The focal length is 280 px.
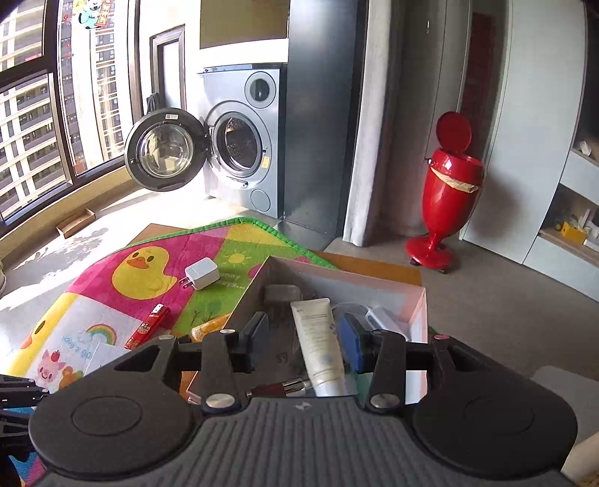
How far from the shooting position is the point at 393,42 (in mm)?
822

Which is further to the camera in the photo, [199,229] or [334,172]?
[334,172]

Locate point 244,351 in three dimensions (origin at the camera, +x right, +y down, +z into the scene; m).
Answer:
(-0.022, 0.035, 0.094)

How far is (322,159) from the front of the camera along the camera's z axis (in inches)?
48.05

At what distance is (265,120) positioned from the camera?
123.4cm

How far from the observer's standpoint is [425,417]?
0.156 feet

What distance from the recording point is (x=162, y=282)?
39.0 cm

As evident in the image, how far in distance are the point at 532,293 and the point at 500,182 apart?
2.101 feet

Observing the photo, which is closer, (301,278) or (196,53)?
(301,278)

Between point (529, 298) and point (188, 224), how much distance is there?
195.2cm

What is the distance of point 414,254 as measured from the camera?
127.8cm

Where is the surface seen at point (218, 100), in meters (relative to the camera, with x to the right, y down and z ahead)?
(-0.466, -0.821, 1.302)

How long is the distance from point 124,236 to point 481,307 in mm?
1930

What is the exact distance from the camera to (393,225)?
1470 millimetres

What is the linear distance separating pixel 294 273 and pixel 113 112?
2.35 metres

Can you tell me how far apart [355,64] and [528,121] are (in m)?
0.92

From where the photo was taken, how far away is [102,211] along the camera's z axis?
160.9 cm

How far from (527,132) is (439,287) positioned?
94.1cm

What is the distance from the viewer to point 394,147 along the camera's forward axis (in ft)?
4.05

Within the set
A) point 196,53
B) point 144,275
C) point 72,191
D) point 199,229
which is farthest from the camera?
point 72,191

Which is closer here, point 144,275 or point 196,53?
point 144,275

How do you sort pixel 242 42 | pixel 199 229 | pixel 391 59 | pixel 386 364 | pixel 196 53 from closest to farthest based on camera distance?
pixel 386 364, pixel 199 229, pixel 391 59, pixel 242 42, pixel 196 53

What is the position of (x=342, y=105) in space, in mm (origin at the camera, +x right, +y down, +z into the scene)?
(154, -606, 1028)
